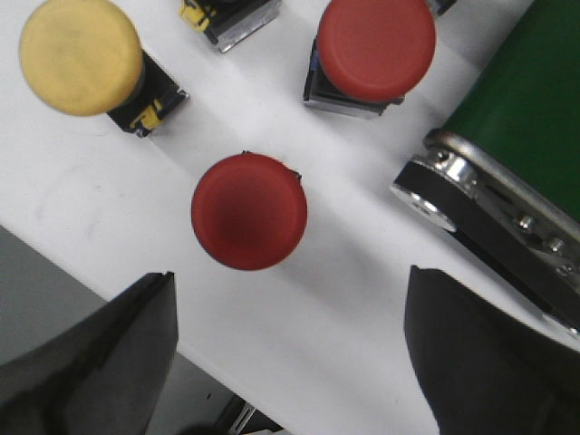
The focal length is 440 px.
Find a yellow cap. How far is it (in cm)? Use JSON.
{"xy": [82, 54], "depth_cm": 14.0}
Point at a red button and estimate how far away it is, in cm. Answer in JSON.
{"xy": [375, 43], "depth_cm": 14.2}
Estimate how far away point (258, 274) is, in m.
0.22
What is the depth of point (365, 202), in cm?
22.0
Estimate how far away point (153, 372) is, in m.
0.10
